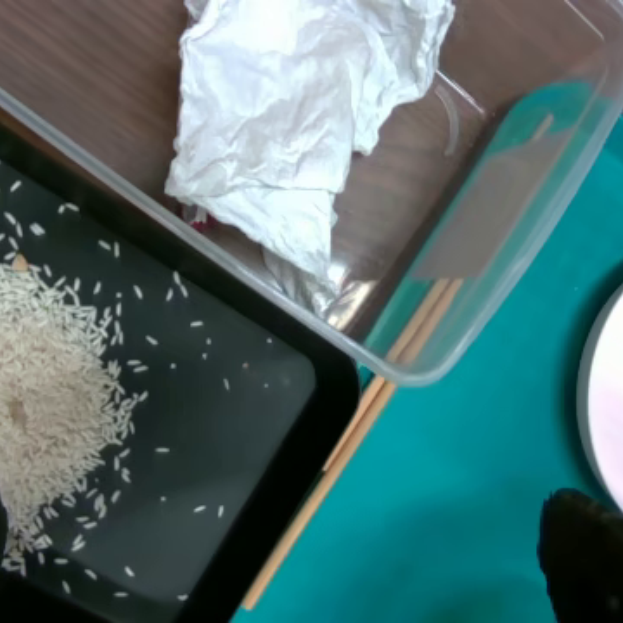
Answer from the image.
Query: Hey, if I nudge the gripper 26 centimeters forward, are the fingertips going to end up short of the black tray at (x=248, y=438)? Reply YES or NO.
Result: NO.
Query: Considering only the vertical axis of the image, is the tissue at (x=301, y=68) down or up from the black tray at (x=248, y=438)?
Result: Up.
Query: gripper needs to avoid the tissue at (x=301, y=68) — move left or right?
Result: Left.
